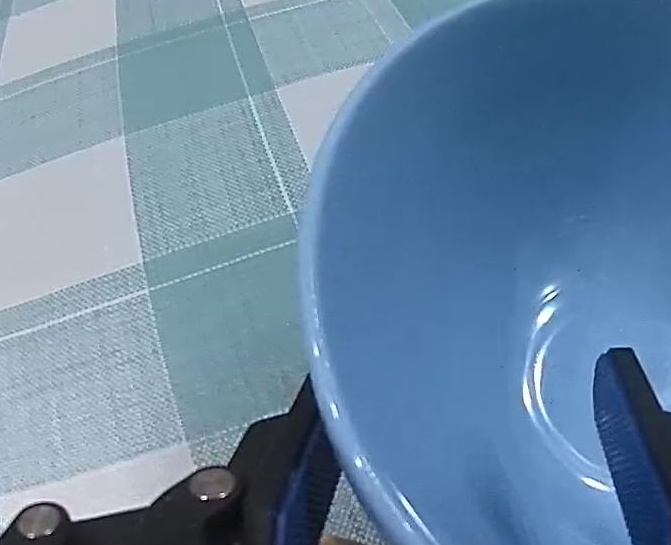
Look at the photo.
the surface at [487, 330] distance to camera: 15.3 centimetres.
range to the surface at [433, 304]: 13.6 centimetres.
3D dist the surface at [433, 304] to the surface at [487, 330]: 2.5 centimetres.
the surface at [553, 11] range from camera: 14.0 centimetres.
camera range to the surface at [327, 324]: 9.5 centimetres.
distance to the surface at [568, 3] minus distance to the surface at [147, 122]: -12.9 centimetres.
